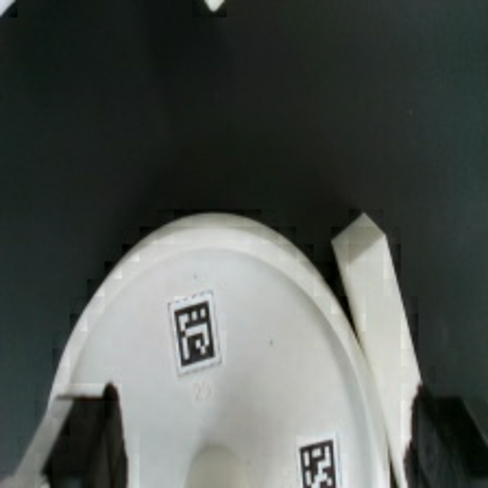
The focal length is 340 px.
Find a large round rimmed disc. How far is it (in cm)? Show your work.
Location: (214, 332)
Endpoints: (66, 350), (358, 350)
Size in pixels = 358 − 66 = 292 px
Real size ≈ 15.8 cm
Depth = focal length × real size / size in pixels = 340 × 15.8 / 292 = 18.4 cm
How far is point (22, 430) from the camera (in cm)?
21.2
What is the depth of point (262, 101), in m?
0.19
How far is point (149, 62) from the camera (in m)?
0.18
